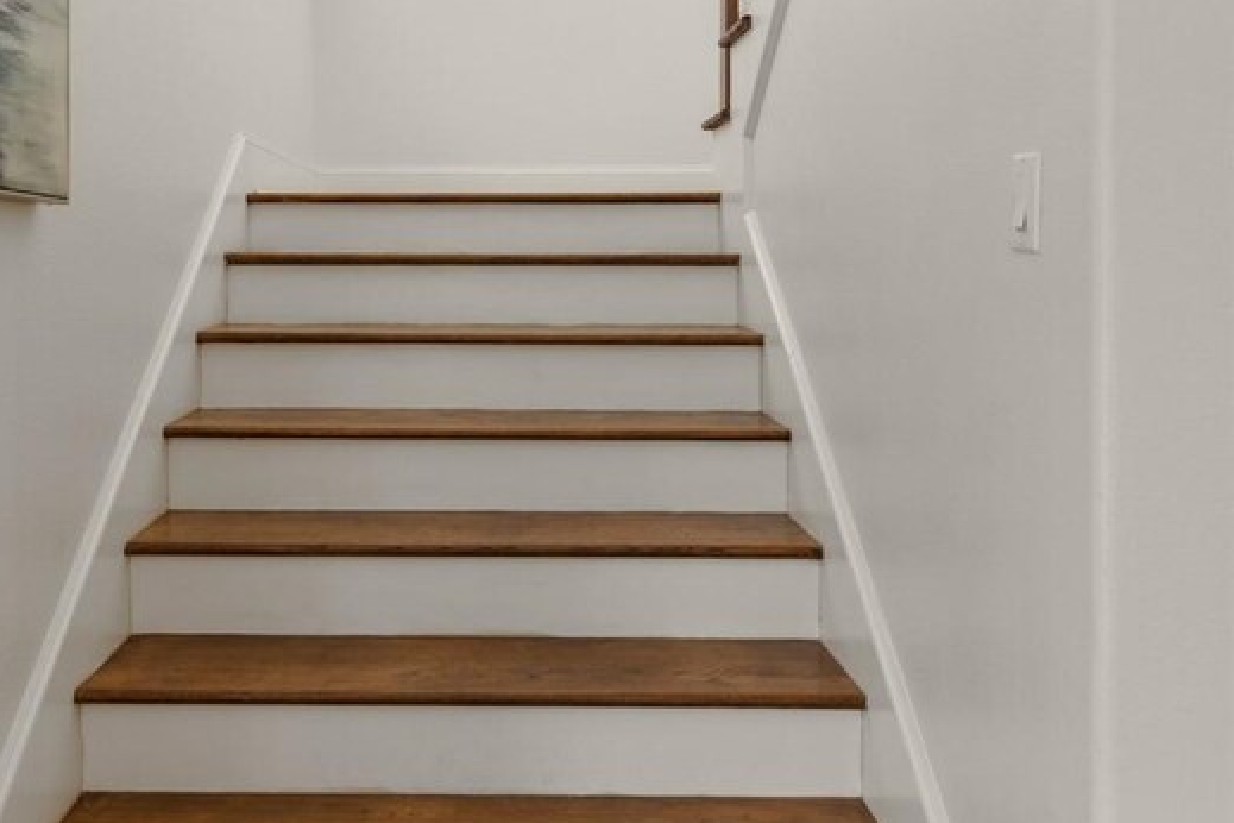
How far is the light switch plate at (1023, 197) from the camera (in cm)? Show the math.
Opposite edges: (1026, 151), (1025, 254)
Real size ≈ 10.1 cm
Size in the image = √((1026 − 1025)² + (254 − 151)²) = 103 px
Focal length ≈ 1370 px
Distance from the camera = focal length × real size / size in the image = 1370 × 10.1 / 103 = 134.3 cm
